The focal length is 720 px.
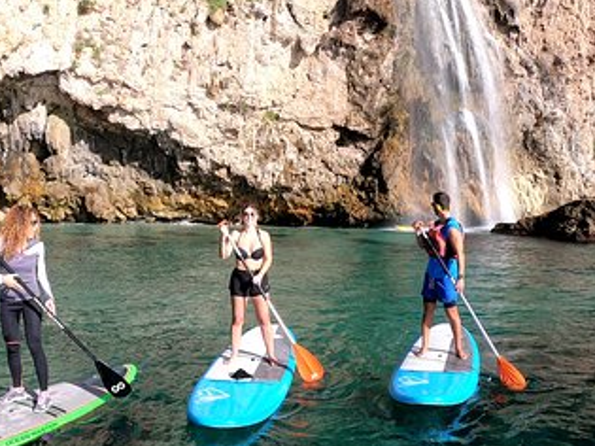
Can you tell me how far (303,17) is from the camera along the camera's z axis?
24.7m

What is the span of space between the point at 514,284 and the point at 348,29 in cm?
1386

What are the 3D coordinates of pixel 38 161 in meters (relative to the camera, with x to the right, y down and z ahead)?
(-8.63, -2.08, 24.55)

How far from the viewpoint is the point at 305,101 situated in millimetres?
24680

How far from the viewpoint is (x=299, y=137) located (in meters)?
24.6

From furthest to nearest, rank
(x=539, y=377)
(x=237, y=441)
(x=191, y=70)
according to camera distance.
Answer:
(x=191, y=70), (x=539, y=377), (x=237, y=441)

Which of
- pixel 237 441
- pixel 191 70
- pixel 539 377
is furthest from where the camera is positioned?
pixel 191 70

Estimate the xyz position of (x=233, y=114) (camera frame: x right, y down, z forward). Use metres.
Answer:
(-2.14, -3.67, 24.29)

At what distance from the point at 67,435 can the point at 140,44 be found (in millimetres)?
19588

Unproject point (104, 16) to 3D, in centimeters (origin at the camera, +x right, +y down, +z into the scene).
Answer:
(-625, -676, 2363)

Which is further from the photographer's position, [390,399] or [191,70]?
[191,70]

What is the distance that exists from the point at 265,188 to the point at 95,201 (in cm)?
579

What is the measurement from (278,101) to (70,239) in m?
8.45

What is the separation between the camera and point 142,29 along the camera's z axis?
23911 mm

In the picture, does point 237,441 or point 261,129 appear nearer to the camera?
point 237,441

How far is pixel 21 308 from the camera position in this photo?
6.25 meters

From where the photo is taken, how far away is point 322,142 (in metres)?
24.8

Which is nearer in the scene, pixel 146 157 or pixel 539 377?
pixel 539 377

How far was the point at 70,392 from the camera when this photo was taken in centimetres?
674

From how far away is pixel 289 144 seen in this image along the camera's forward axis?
80.6ft

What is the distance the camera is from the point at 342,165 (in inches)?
987

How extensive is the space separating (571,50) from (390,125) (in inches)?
504

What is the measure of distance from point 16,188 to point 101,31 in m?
5.88
